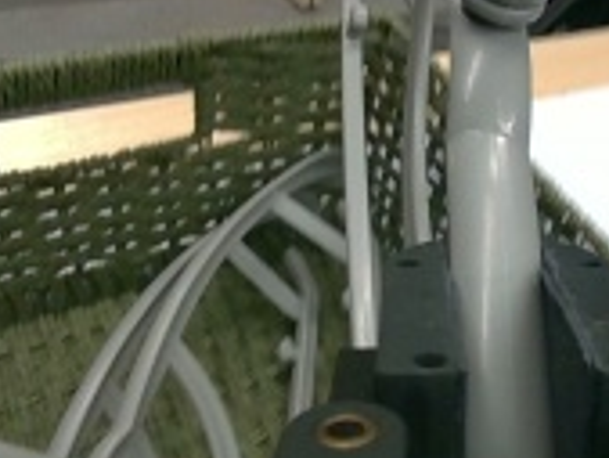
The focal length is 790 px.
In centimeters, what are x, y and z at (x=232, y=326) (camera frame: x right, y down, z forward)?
(-3.1, 4.4, 36.3)

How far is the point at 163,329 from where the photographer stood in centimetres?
26.1

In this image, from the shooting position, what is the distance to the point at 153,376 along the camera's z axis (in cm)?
25.1

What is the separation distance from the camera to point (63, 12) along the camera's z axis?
1757mm

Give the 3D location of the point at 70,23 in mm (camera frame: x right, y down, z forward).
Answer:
(-475, -425, 1731)

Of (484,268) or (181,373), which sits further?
(181,373)

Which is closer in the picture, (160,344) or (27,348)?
(160,344)

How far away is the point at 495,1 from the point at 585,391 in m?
0.06

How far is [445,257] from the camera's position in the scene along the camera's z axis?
0.11 meters

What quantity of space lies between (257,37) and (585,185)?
0.801 ft

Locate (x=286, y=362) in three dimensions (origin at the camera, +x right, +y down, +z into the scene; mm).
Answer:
(-7, 58, 343)

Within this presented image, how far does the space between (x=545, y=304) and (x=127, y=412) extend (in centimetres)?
17.2

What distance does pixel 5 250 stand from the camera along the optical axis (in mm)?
349

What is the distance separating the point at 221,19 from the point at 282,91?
1.51 metres

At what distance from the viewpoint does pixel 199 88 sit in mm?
339

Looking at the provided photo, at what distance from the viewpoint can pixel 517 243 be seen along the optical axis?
10.2cm

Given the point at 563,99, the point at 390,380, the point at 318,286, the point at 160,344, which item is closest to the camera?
the point at 390,380

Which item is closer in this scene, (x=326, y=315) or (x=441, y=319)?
(x=441, y=319)

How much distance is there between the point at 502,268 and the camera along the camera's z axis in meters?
0.10

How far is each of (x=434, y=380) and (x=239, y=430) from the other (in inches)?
10.27

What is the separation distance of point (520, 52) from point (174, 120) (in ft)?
1.36

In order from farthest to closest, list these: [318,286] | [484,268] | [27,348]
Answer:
[318,286]
[27,348]
[484,268]

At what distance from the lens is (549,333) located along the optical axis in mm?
91
